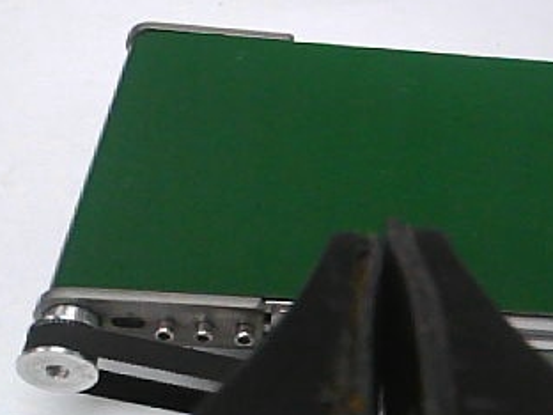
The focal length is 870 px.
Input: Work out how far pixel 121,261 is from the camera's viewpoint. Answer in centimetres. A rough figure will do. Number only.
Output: 34
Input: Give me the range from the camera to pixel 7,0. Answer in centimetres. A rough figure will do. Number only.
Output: 55
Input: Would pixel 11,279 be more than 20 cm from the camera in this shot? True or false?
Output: true
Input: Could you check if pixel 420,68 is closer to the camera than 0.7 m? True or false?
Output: true
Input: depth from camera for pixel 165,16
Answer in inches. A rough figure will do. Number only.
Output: 21
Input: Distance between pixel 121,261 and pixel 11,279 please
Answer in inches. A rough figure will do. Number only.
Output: 4
